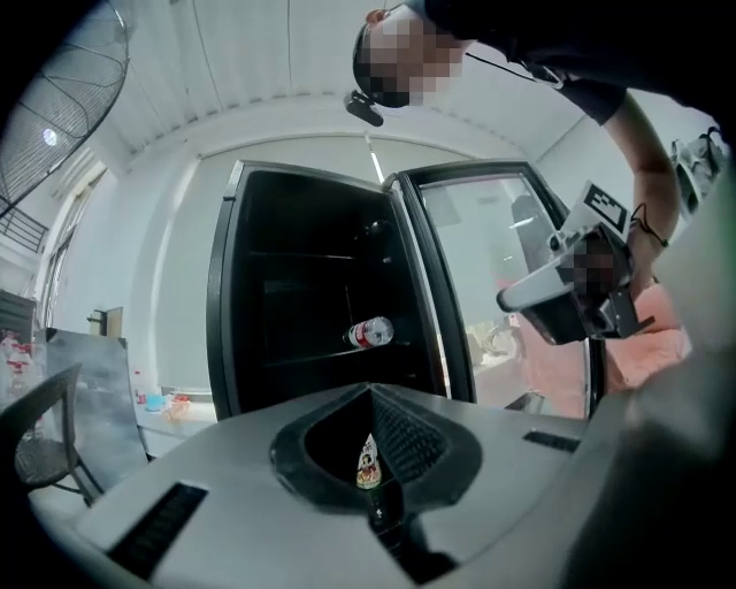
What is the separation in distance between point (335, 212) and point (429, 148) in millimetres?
1987

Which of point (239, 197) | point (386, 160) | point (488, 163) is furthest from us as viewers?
point (386, 160)

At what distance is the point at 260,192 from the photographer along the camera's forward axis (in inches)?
11.33

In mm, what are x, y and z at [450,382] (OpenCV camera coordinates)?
(152, 163, 288)

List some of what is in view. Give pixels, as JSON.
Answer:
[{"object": "pale-labelled bottle", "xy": [368, 461]}]

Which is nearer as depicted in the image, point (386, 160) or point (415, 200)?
point (415, 200)

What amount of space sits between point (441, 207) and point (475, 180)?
119mm

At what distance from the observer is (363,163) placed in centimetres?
133.6

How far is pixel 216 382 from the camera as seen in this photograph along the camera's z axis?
0.548 feet

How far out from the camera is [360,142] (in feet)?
4.623

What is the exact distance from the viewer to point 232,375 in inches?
7.03

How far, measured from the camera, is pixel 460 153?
1.635 m

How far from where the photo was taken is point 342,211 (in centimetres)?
39.8

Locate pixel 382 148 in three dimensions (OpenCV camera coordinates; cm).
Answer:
(13.3, -145.9, 141.7)

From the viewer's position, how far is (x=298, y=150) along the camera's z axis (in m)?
1.284

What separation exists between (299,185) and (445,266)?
34.7cm

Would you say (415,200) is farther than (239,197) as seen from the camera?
Yes

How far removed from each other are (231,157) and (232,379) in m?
2.174
